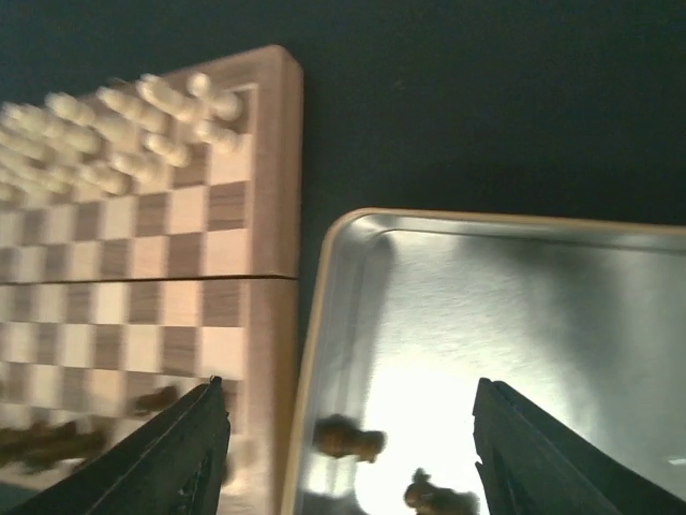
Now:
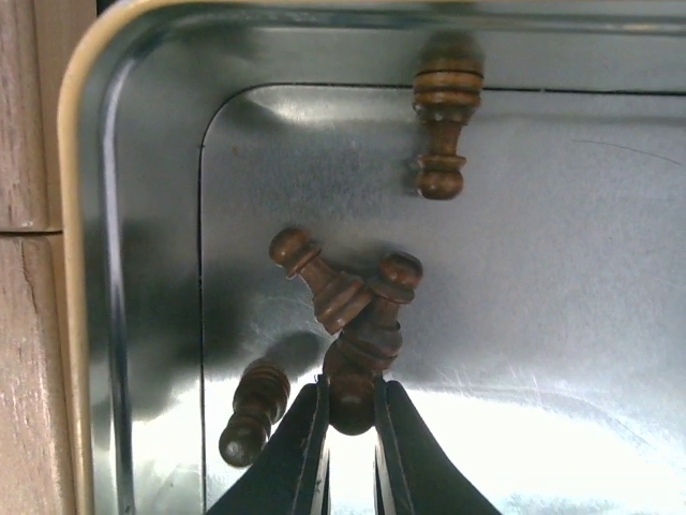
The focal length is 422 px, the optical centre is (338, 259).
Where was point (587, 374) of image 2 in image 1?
[538, 351]
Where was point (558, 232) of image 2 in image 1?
[509, 272]
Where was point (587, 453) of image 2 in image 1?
[546, 401]
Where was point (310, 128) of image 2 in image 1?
[384, 231]
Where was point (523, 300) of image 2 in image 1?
[495, 309]
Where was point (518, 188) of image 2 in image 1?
[484, 251]
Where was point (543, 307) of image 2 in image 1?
[506, 312]
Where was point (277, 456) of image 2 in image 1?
on the gripper
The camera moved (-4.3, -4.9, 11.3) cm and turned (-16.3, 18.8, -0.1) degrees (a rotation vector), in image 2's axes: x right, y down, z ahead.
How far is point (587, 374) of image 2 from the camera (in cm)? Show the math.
In image 1: (538, 351)
Lens distortion: small
Corrected for the turn = (538, 351) rotated by (16.3, -18.8, 0.1) degrees = (384, 226)
Disparity in x = 384 - 587 = -203 px
Pixels from centre = 384 - 338 = 46 px
Depth = (focal length · move right - pixels from centre · move ahead) / disparity = (422 · (-4.3) - 46 · 11.3) / (-203) = (-1814.6 - 519.8) / (-203) = -2334.4 / (-203) = 11.5 cm
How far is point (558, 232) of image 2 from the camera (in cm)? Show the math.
In image 1: (509, 272)
Lens distortion: small
Corrected for the turn = (509, 272) rotated by (16.3, -18.8, 0.1) degrees = (364, 152)
Disparity in x = 364 - 558 = -194 px
Pixels from centre = 364 - 338 = 26 px
Depth = (focal length · move right - pixels from centre · move ahead) / disparity = (422 · (-4.3) - 26 · 11.3) / (-194) = (-1814.6 - 293.8) / (-194) = -2108.4 / (-194) = 10.9 cm
